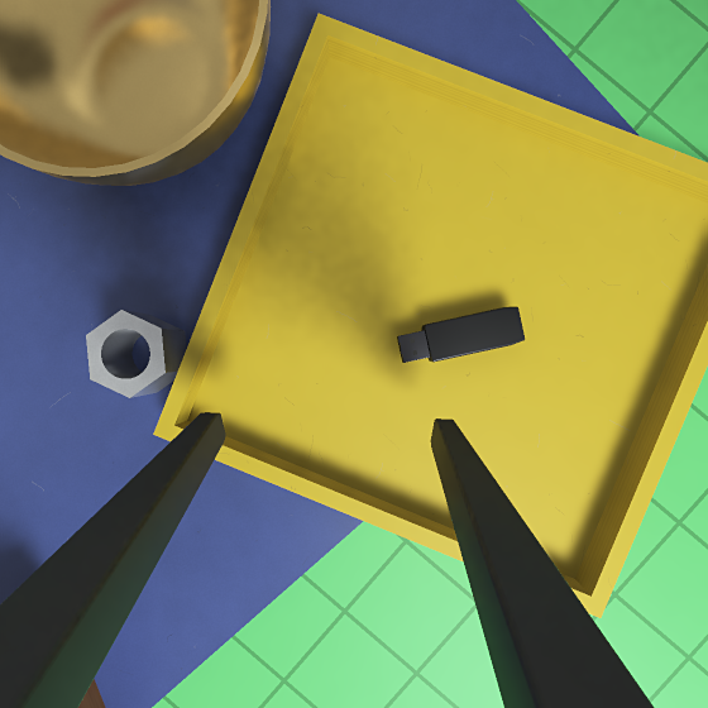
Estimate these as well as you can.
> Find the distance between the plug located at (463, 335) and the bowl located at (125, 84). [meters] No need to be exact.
0.19 m
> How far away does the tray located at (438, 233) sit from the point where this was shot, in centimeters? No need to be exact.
13 cm
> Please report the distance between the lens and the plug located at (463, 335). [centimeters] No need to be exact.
13 cm
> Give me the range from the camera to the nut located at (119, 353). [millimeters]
133 mm
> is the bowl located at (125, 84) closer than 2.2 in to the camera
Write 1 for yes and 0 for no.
0
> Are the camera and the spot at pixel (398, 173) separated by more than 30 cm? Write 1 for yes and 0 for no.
0
